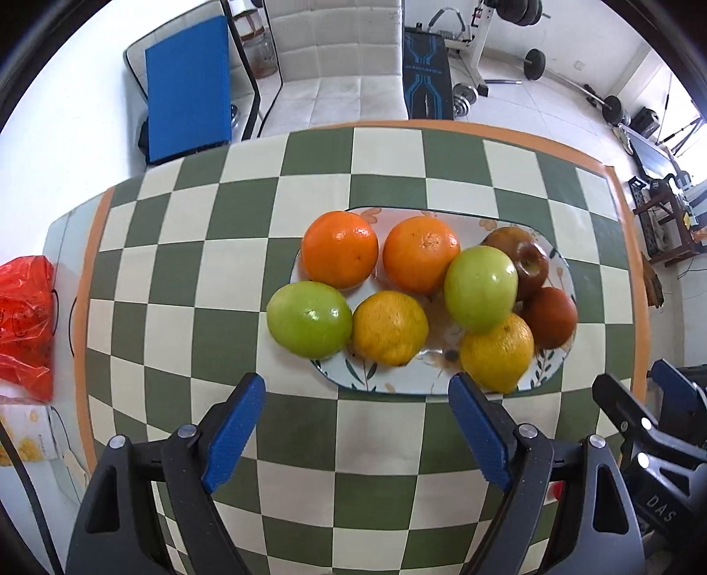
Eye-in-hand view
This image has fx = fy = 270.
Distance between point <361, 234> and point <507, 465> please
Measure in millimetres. 176 mm
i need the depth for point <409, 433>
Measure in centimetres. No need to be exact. 23 cm
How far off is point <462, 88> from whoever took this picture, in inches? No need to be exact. 42 in
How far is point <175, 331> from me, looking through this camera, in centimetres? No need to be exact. 26 cm
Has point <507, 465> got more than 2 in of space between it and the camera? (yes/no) Yes
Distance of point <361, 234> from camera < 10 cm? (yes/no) No
